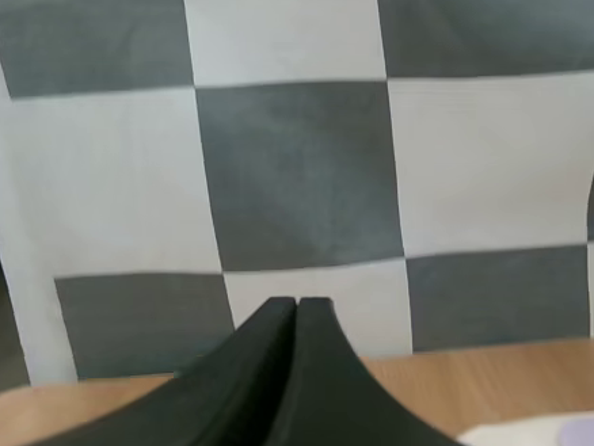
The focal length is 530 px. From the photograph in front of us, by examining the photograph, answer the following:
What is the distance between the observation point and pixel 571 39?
0.337 metres

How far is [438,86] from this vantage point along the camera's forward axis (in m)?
0.376

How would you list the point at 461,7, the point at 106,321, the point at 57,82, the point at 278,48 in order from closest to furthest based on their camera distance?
the point at 461,7, the point at 278,48, the point at 57,82, the point at 106,321

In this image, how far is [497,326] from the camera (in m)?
0.447

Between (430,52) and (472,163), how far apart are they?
0.308 ft

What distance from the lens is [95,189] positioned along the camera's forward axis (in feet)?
1.493

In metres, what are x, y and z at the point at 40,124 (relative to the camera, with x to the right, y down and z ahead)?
(-0.207, -0.081, 0.446)

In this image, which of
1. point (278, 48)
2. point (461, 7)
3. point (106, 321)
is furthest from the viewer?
point (106, 321)

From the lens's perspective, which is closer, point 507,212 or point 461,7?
point 461,7

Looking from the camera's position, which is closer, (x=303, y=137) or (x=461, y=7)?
(x=461, y=7)

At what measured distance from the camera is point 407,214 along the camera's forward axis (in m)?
0.429

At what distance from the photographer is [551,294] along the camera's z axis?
43.4cm

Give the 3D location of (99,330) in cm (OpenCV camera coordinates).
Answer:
(-17.4, 9.5, 50.0)

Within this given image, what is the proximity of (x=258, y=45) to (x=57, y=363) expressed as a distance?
0.347 m

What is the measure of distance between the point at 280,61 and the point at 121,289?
24.2 cm

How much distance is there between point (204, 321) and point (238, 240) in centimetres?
8.4

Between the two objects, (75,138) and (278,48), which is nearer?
(278,48)

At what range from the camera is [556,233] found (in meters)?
0.418

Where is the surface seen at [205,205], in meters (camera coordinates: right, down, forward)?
(-0.074, -0.015, 0.444)

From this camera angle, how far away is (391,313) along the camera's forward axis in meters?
0.454

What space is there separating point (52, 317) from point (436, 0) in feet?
1.393

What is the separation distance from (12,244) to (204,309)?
0.176 metres

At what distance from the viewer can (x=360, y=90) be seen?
394 mm
